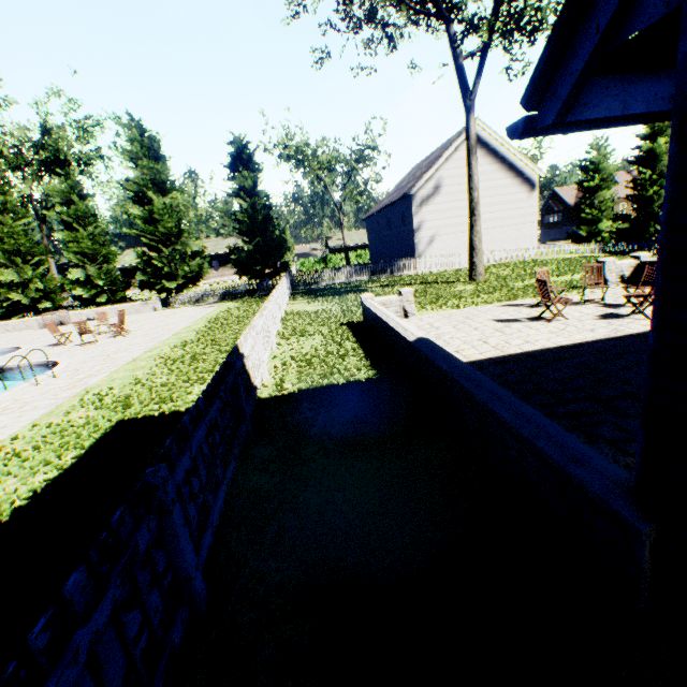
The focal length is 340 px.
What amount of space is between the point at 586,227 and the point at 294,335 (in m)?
34.6

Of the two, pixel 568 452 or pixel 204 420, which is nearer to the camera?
pixel 568 452

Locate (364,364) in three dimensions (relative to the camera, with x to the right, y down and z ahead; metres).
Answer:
(0.47, 0.47, 7.70)

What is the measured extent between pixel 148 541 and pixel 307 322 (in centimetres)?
1164

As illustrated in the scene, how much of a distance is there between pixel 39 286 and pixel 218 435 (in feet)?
101

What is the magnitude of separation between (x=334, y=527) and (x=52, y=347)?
1852cm

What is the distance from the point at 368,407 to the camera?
579 cm

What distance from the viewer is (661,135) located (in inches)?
1051

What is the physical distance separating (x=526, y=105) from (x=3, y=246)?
33264 millimetres

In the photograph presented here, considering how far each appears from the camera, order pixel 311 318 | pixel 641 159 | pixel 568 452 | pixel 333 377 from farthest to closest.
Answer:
pixel 641 159, pixel 311 318, pixel 333 377, pixel 568 452

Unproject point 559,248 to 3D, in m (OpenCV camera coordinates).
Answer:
(16.53, -7.26, 26.25)

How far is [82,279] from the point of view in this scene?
2561cm

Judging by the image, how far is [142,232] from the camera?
88.7ft

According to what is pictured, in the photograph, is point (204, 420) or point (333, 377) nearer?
point (204, 420)

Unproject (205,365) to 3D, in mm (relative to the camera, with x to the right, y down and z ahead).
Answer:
(-3812, 608, 9492)

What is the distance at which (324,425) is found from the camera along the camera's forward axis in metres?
5.38

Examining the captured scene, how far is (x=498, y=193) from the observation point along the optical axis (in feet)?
88.0

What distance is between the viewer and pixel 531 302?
11.6m

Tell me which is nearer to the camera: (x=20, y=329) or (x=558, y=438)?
(x=558, y=438)

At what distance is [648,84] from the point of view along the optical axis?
2.45m

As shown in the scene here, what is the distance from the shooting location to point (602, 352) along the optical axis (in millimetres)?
6641

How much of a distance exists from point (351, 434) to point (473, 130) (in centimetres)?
1762

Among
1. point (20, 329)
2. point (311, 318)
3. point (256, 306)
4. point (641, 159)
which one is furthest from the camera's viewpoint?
point (641, 159)
